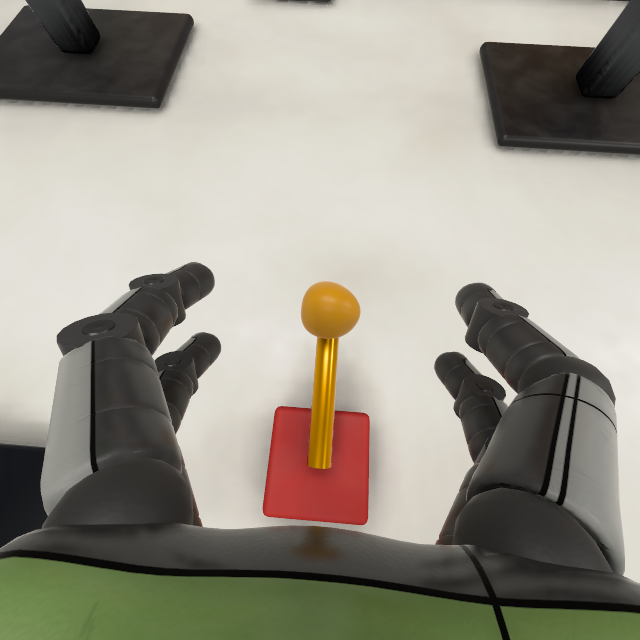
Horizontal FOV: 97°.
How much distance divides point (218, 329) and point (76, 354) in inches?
11.52

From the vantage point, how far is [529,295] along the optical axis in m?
0.37

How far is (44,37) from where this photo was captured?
1.716 feet

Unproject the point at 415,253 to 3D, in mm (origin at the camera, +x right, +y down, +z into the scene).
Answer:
(131, -91, 388)

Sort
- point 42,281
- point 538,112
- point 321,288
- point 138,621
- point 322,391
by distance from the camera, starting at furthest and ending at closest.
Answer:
point 538,112 > point 42,281 > point 322,391 > point 321,288 > point 138,621

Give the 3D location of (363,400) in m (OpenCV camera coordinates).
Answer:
(0.049, 0.091, 0.320)

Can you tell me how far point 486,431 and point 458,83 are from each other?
0.66 m

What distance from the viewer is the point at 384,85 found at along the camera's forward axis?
51.2 cm

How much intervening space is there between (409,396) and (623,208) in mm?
438

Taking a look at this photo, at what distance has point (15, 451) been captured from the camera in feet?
0.89

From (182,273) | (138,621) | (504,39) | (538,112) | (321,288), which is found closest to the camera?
(138,621)

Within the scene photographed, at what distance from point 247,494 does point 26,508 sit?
194 millimetres

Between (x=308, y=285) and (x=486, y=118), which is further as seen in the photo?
(x=486, y=118)

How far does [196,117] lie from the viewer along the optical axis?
1.574 feet

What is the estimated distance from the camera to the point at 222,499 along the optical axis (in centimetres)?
28.5

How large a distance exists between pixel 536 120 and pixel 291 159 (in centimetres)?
39.7

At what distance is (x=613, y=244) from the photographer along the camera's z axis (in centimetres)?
39.6

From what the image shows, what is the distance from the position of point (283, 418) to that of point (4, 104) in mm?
725

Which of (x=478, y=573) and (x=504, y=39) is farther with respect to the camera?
(x=504, y=39)

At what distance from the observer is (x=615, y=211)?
416mm

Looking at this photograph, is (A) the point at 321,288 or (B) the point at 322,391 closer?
(A) the point at 321,288

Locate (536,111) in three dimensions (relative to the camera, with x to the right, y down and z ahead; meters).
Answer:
(0.352, -0.339, 0.461)

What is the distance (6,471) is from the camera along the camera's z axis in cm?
26.6
